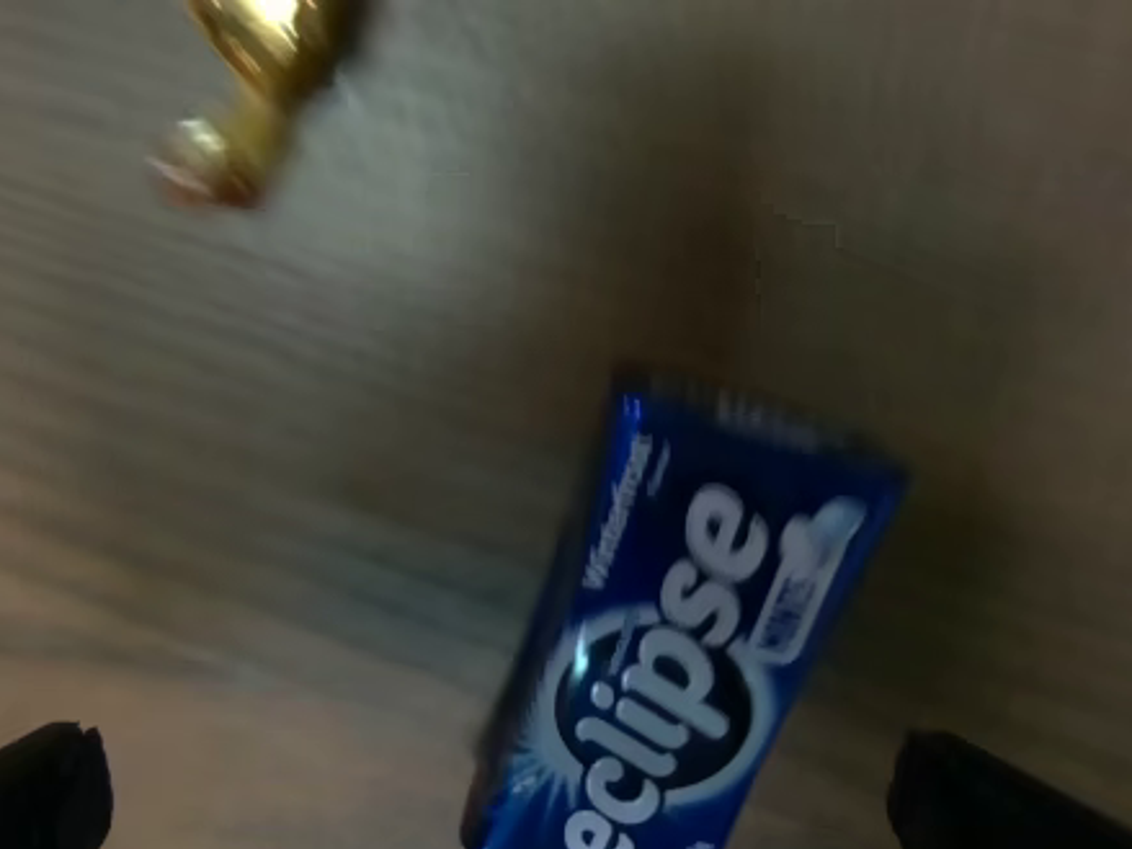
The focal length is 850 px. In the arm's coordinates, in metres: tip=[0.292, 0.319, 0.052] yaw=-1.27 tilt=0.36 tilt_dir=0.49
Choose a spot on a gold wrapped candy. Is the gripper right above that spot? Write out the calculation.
Gold wrapped candy: at (261, 76)
Going straight down, the gripper lands at: (565, 544)
Offset right in the image ≈ -0.049 m
Offset up in the image ≈ 0.083 m
Image right, in the arm's axes = (cos(yaw), sin(yaw)) = (cos(-1.27), sin(-1.27)) = (0.296, -0.955)
Image up, in the arm's axes = (-sin(yaw), cos(yaw)) = (0.955, 0.296)
Move = offset right × image right + offset up × image up = -0.049 × (0.296, -0.955) + 0.083 × (0.955, 0.296) = (0.065, 0.071) m
Goal = tip + move = (0.292, 0.319) + (0.065, 0.071) = (0.357, 0.390) m
Length of the move = √(0.065² + 0.071²) = 0.096 m
Lined up (within 0.02 m)? 0.096 ≥ 0.02, so no
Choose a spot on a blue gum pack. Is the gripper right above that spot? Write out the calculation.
Blue gum pack: at (692, 656)
Going straight down, the gripper lands at: (565, 544)
Offset right in the image ≈ 0.022 m
Offset up in the image ≈ -0.008 m
Image right, in the arm's axes = (cos(yaw), sin(yaw)) = (cos(-1.27), sin(-1.27)) = (0.296, -0.955)
Image up, in the arm's axes = (-sin(yaw), cos(yaw)) = (0.955, 0.296)
Move = offset right × image right + offset up × image up = 0.022 × (0.296, -0.955) + (-0.008) × (0.955, 0.296) = (-0.001, -0.023) m
Goal = tip + move = (0.292, 0.319) + (-0.001, -0.023) = (0.291, 0.296) m
Length of the move = √((-0.001)² + (-0.023)²) = 0.023 m
Lined up (within 0.02 m)? 0.023 ≥ 0.02, so no
